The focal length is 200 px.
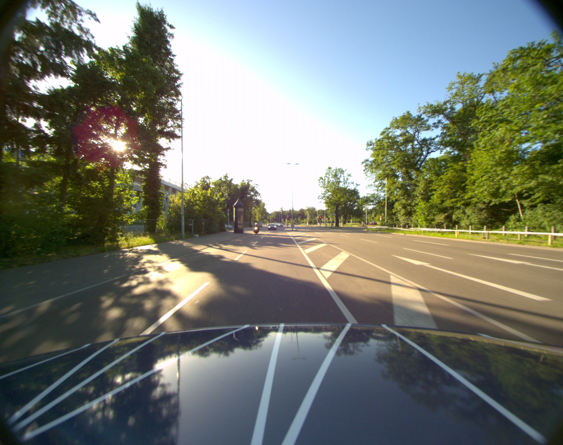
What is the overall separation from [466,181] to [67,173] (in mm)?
37088

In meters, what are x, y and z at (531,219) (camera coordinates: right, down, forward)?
(21.53, -0.49, 17.09)

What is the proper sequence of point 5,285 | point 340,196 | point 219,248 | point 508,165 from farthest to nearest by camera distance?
point 340,196, point 508,165, point 219,248, point 5,285

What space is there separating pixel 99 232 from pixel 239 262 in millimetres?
10596

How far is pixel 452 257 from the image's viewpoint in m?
8.37

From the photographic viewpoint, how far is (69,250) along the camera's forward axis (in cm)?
1208

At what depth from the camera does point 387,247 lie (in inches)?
465

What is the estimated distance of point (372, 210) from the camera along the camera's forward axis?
157 ft

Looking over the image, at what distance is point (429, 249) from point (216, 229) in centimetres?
2786

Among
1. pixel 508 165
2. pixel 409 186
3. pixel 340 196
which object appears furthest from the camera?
pixel 340 196

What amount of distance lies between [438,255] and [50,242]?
18.0 m

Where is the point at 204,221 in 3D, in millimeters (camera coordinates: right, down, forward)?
(-10639, -417, 27074)

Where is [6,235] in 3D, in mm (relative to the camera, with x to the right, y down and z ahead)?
(-10951, 439, 7852)

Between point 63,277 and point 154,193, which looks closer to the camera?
point 63,277

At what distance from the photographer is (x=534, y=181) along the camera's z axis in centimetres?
1340

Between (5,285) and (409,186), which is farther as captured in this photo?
(409,186)

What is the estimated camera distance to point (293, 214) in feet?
188

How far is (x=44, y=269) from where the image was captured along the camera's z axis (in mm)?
7808

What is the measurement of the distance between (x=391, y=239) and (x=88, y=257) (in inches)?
779

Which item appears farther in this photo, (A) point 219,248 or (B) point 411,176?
(B) point 411,176

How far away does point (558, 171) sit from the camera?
52.7 feet

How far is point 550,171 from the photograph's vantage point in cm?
1342

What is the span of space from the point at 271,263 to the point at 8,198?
10579 mm
